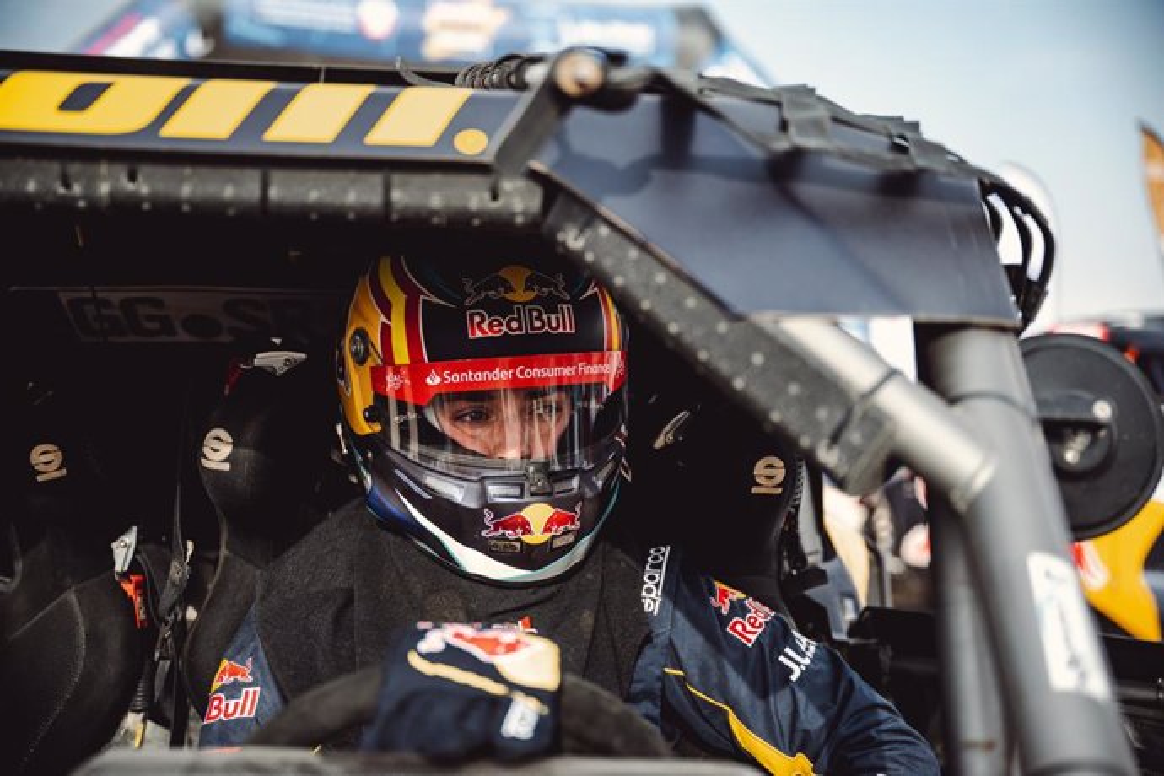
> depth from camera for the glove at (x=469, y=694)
3.0 ft
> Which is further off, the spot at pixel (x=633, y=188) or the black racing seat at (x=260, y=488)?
the black racing seat at (x=260, y=488)
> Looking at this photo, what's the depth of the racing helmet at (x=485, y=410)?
4.5 ft
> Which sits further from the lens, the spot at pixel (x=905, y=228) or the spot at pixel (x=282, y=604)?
the spot at pixel (x=282, y=604)
